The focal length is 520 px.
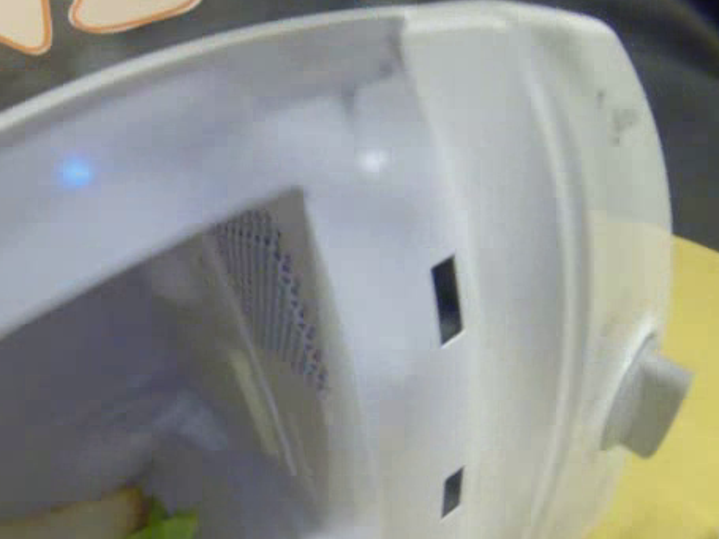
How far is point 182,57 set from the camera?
73 millimetres

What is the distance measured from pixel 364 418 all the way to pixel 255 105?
0.297 ft

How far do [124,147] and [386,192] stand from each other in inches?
2.13

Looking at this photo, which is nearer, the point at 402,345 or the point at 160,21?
the point at 402,345

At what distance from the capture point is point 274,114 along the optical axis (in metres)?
0.09

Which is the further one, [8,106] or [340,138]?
[8,106]

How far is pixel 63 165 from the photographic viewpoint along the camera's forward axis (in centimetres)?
6.4

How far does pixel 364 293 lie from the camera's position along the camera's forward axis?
0.11 meters

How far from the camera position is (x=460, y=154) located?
0.11 m

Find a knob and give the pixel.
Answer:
(647,402)

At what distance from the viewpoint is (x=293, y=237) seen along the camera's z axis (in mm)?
114

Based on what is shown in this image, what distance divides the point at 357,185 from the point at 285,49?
0.107 ft

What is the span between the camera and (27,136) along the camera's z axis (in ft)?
0.20

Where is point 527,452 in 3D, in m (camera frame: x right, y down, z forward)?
(0.056, 0.054, 0.141)

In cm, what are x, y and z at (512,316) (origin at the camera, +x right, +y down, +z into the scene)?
(4.0, 1.0, 12.4)

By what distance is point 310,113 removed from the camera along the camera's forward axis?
9.0cm

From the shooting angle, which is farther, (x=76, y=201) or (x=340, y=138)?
(x=340, y=138)
